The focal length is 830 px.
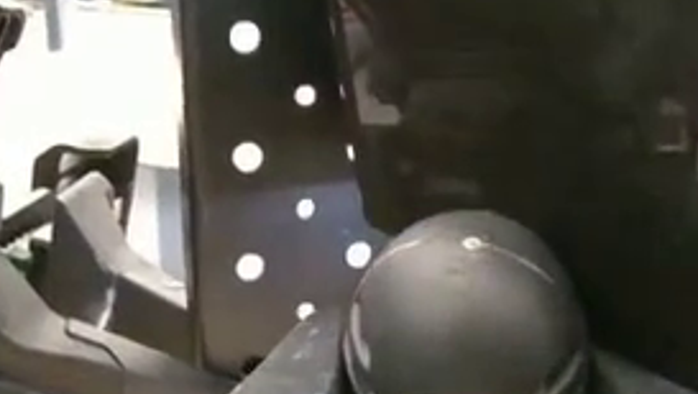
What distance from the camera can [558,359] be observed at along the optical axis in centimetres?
8.5

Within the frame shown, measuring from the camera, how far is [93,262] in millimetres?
229

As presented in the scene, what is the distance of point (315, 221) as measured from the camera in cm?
19.9

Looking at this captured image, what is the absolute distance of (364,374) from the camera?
85mm

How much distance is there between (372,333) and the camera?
8.6 centimetres

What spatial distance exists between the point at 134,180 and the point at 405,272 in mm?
213

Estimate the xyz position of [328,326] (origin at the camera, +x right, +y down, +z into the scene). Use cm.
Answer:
(-0.2, 1.5, 9.9)

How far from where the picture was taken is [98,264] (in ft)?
0.751

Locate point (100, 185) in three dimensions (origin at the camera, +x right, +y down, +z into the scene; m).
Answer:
(-0.073, -0.003, 0.246)

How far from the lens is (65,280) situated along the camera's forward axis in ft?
0.750

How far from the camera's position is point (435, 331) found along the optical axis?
83 millimetres

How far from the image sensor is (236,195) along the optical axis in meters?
0.190

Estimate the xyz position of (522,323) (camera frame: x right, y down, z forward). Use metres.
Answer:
(0.018, 0.013, 0.084)
